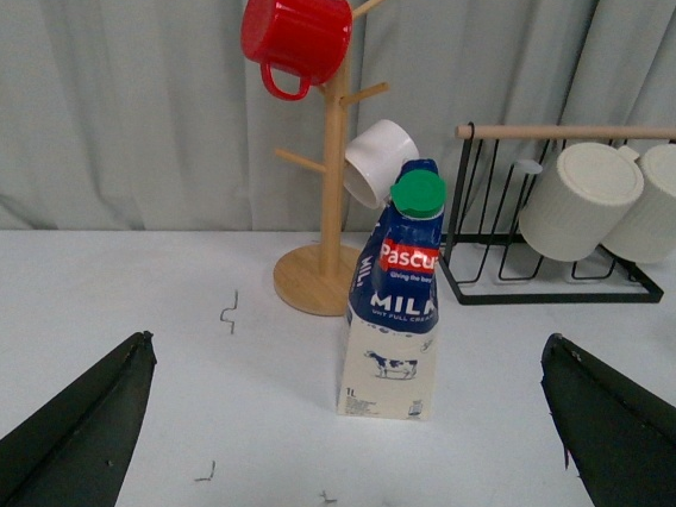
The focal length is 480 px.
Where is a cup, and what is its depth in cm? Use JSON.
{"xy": [296, 27], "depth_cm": 36.2}
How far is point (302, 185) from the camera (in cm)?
58.6
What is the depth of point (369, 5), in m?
0.418
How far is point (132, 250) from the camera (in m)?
0.606
